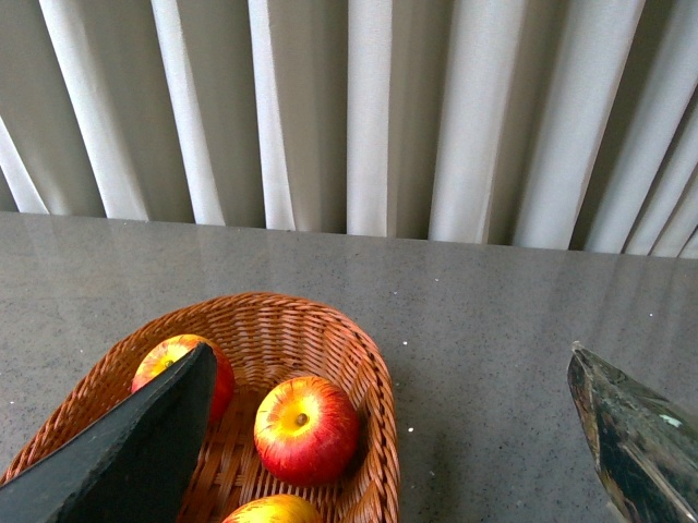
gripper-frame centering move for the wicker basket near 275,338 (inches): 3.1 left; 7.7 down
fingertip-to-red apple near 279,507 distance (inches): 6.6
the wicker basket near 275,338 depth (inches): 16.3
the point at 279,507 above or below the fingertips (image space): below
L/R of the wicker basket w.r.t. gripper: left
